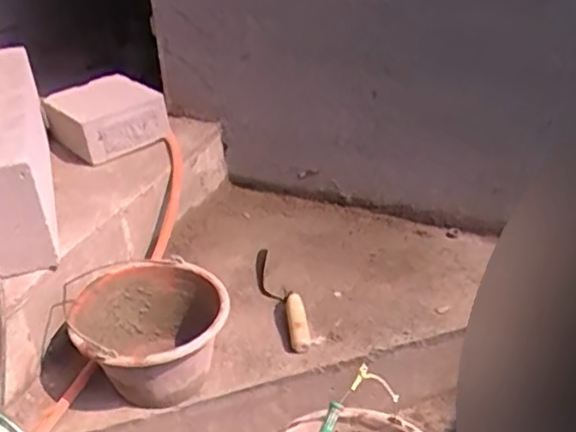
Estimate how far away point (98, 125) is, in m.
1.355
